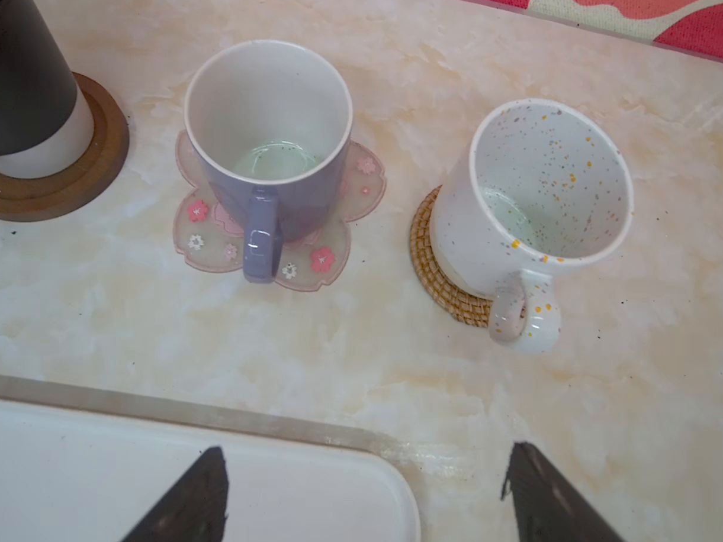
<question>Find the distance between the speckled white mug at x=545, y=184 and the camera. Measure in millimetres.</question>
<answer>Estimated at 264 millimetres.</answer>
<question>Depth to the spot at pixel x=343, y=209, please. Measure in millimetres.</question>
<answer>I'd estimate 293 millimetres.</answer>
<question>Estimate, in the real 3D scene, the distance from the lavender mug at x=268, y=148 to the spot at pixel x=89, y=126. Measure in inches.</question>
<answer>About 4.7 inches apart.</answer>
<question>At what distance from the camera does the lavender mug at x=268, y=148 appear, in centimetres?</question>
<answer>Close to 29.1 centimetres.</answer>
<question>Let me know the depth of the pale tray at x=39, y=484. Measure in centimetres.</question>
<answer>Roughly 21.6 centimetres from the viewpoint.</answer>
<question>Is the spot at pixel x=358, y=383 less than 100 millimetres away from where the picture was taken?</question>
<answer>nope</answer>
